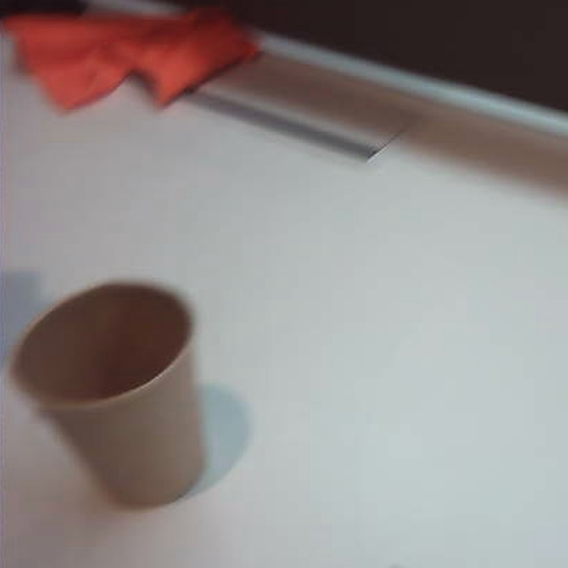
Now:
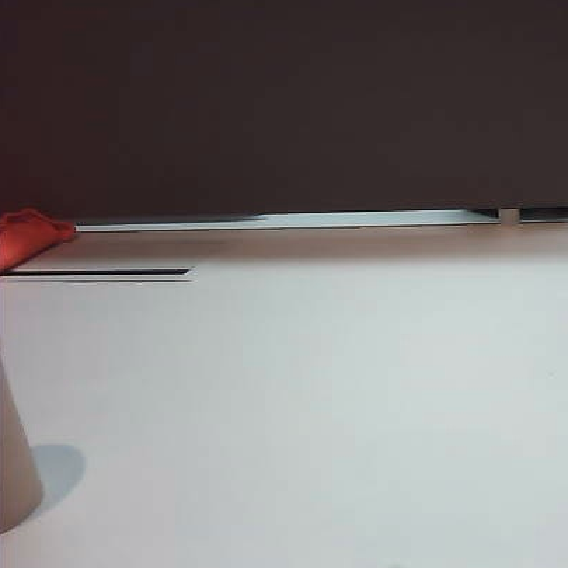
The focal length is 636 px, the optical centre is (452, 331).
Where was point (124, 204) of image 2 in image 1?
[317, 36]
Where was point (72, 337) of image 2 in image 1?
[249, 218]
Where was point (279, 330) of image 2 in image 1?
[465, 285]
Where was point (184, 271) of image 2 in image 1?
[371, 149]
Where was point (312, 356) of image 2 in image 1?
[497, 341]
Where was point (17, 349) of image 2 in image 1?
[193, 218]
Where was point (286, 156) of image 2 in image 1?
[514, 36]
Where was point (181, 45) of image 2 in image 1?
out of view
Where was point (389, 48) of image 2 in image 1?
out of view
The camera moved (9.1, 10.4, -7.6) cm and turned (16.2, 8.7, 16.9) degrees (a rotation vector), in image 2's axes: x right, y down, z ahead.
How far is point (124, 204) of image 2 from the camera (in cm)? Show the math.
Match in image 1: (317, 36)
Lens distortion: small
With the camera's turn undone = (317, 36) rotated by (-16.2, -8.7, -16.9) degrees = (174, 285)
Shift in y = 285 - 204 = 81 px
Pixels from centre = 285 - 331 = -46 px
Depth = (focal length * move down - pixels from centre * move ahead) / shift = (636 * 10.4 - (-46) * (-7.6)) / 81 = (6614.4 - 349.6) / 81 = 6264.8 / 81 = 77.3 cm
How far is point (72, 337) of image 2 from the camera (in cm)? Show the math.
Match in image 1: (249, 218)
Lens distortion: small
With the camera's turn undone = (249, 218) rotated by (-16.2, -8.7, -16.9) degrees = (137, 479)
Shift in y = 479 - 337 = 142 px
Pixels from centre = 479 - 331 = 148 px
Depth = (focal length * move down - pixels from centre * move ahead) / shift = (636 * 10.4 - 148 * (-7.6)) / 142 = (6614.4 - (-1124.8)) / 142 = 7739.2 / 142 = 54.5 cm
